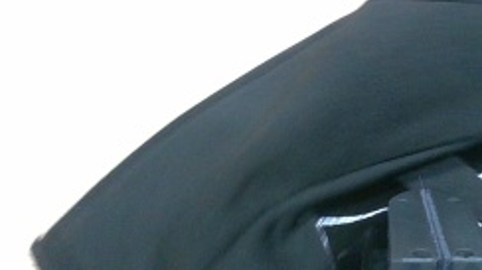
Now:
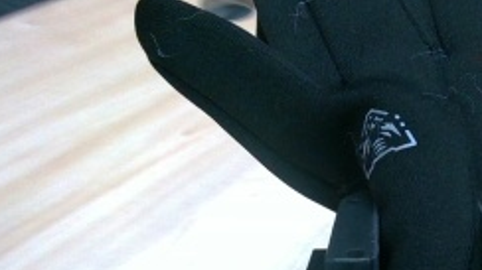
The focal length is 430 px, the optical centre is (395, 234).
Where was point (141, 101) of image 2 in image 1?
out of view
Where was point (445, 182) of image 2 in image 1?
moved
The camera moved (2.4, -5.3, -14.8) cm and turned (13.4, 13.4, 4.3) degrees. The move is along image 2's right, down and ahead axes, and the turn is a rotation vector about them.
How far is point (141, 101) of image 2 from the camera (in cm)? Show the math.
In image 1: out of view, so can't triangulate
Depth by eye ≈ 32.8 cm
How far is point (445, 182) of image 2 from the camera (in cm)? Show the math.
In image 1: it moved, so can't triangulate
Depth by eye ≈ 10.1 cm
